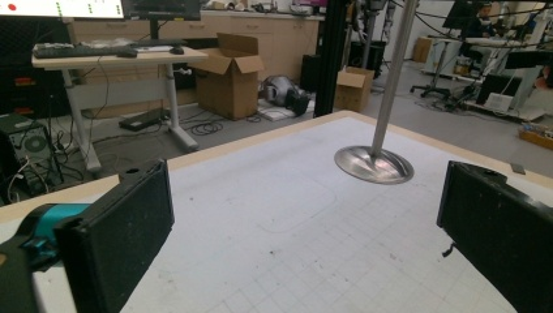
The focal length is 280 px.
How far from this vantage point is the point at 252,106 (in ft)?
8.213

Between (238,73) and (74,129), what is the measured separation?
1278mm

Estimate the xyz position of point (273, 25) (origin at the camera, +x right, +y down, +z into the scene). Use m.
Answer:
(-0.022, -1.366, 2.960)

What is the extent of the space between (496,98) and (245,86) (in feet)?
8.815

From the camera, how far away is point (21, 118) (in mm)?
1395

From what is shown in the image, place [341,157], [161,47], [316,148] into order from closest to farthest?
[341,157], [316,148], [161,47]

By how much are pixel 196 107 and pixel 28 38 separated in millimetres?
1243

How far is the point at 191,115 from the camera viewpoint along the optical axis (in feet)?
8.147

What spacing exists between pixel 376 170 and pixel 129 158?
1.653 meters

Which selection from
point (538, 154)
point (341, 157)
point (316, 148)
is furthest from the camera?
point (538, 154)

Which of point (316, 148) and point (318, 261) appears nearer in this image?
point (318, 261)

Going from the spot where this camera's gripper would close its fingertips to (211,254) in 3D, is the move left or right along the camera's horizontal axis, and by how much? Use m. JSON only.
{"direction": "left", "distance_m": 0.084}

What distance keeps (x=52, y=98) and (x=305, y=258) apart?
2609mm

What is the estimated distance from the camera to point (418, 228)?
38.5cm

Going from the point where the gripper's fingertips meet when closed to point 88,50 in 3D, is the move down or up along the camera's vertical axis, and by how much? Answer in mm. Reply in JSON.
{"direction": "up", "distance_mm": 541}

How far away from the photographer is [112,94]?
5.810 feet

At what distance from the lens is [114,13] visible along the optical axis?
5.003ft

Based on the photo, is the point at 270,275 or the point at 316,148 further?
the point at 316,148

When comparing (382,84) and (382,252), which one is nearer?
(382,252)

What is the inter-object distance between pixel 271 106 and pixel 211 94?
1.879 ft

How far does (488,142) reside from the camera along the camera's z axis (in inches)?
92.60

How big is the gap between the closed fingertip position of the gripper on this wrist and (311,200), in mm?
329

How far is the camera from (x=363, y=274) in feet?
1.027

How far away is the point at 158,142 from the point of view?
197.0 centimetres

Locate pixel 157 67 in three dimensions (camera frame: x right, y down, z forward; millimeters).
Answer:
(-931, -695, 2216)

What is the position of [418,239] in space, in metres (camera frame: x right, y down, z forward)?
(0.187, 0.110, 0.368)

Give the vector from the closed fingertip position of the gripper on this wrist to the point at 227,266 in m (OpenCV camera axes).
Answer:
(-0.064, 0.117, 0.199)
